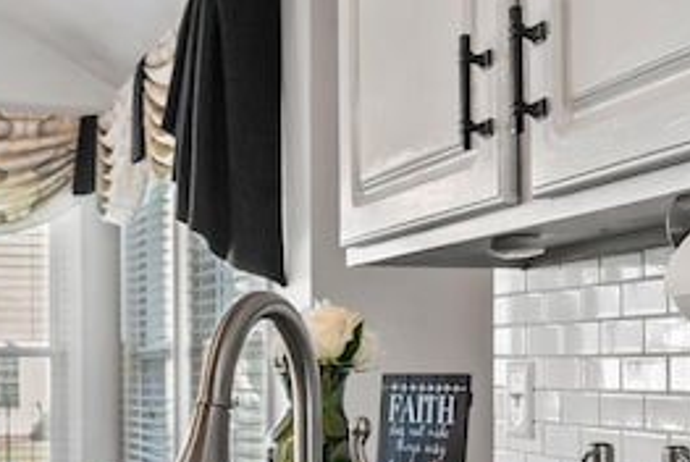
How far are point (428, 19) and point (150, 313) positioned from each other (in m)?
4.11

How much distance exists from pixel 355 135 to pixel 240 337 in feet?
1.34

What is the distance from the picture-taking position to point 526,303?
1.93m

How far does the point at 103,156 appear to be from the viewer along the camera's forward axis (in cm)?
561

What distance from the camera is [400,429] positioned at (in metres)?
1.78

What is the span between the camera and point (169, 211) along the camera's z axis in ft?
16.6

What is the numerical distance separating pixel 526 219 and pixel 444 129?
165 millimetres

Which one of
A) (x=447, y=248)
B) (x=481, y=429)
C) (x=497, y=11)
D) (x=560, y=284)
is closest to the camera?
(x=497, y=11)

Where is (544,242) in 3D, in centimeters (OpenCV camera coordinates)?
(25, 2, 157)

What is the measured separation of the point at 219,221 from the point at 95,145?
105 inches

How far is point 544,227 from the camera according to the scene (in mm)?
1328

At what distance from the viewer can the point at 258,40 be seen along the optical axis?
3.30 meters

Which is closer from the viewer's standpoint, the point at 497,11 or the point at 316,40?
the point at 497,11

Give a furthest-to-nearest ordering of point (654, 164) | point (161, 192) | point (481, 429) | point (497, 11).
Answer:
point (161, 192), point (481, 429), point (497, 11), point (654, 164)

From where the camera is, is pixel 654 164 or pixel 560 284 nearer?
pixel 654 164

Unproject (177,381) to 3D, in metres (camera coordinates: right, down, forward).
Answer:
(-0.66, 0.59, 4.73)

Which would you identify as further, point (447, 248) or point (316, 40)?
point (316, 40)

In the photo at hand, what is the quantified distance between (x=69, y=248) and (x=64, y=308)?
0.98 feet

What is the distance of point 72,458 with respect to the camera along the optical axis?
5775mm

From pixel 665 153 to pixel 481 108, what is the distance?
31cm

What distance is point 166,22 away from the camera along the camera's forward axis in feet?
15.0

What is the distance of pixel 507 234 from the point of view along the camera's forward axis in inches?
54.8

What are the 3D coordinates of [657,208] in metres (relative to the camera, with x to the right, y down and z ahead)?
(0.30, -0.02, 1.18)
